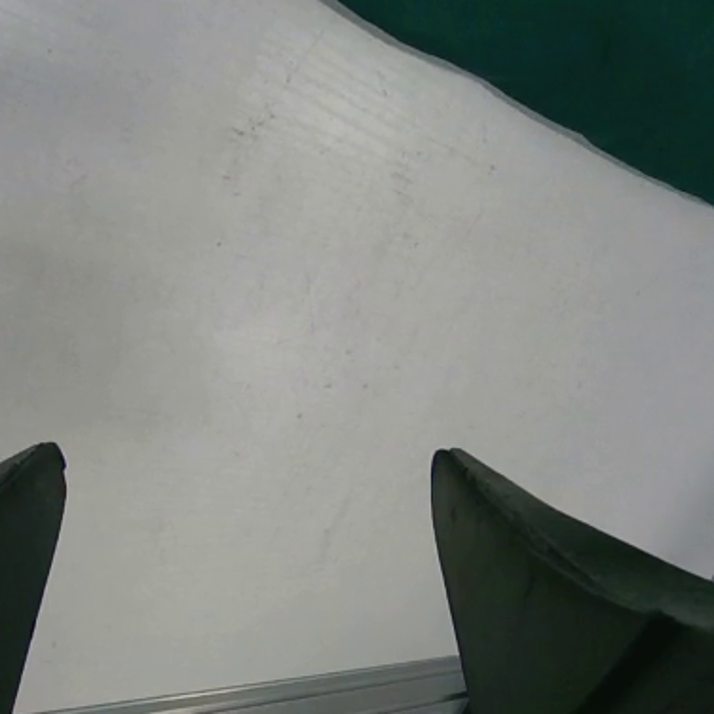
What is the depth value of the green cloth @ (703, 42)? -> I'd say 32.7 cm.
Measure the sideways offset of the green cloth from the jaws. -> It's 19.1 cm to the right.
